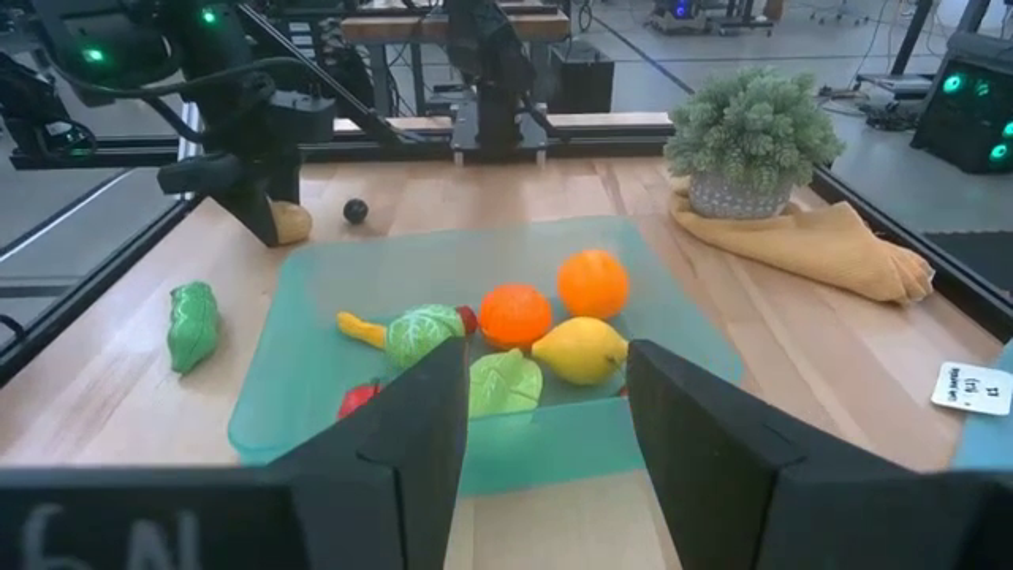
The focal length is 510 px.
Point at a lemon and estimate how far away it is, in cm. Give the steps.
Position in the image: (578, 349)
Opposite edges: (555, 328), (613, 374)
Apparent span = √((613 − 555)² + (374 − 328)²) = 74 px
True span ≈ 4.7 cm
Distance = focal length × true span ÷ apparent span = 510 × 4.7 ÷ 74 = 32.4 cm
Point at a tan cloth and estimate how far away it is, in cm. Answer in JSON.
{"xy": [823, 250], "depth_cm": 43.5}
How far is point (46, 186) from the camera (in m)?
2.743
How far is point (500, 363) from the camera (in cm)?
30.9
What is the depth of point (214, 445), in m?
0.305
